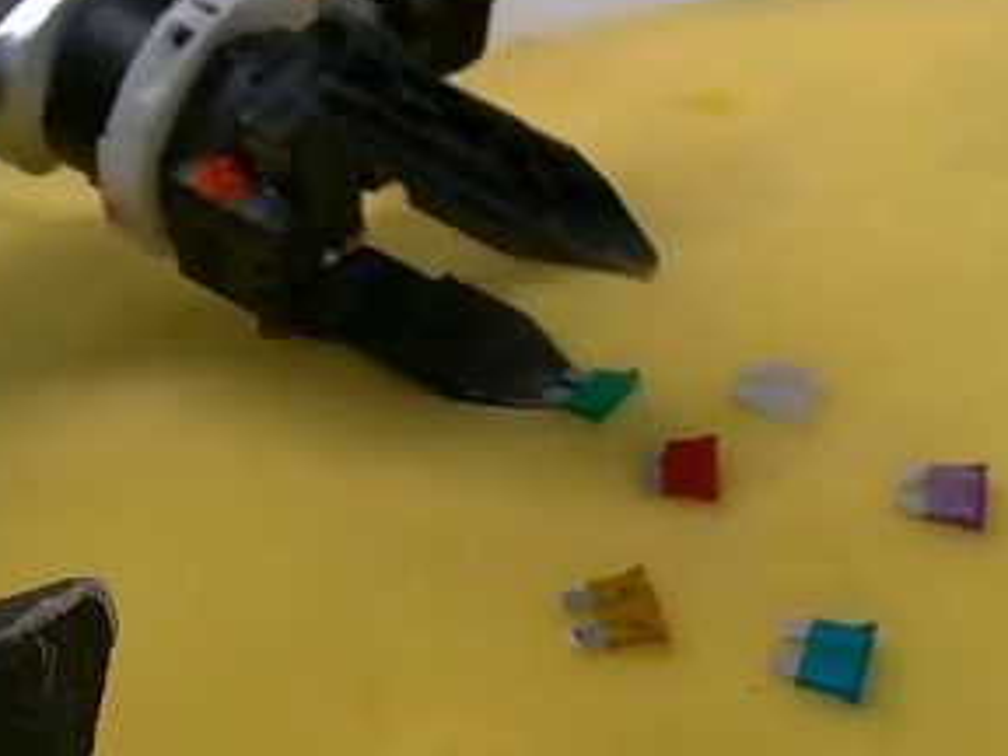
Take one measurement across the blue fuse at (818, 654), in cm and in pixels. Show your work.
True size ≈ 1.6 cm
Endpoints: (788, 647), (870, 666)
Apparent size = √((870 − 788)² + (666 − 647)²) = 84 px
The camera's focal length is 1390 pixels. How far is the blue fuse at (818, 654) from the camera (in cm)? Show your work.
Distance from the camera = focal length × true size ÷ apparent size = 1390 × 1.6 ÷ 84 = 26.5 cm
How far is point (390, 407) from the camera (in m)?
0.327
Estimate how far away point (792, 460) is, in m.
0.313
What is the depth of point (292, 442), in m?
0.319
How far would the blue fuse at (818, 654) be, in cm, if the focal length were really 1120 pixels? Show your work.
Distance from the camera = focal length × true size ÷ apparent size = 1120 × 1.6 ÷ 84 = 21.3 cm
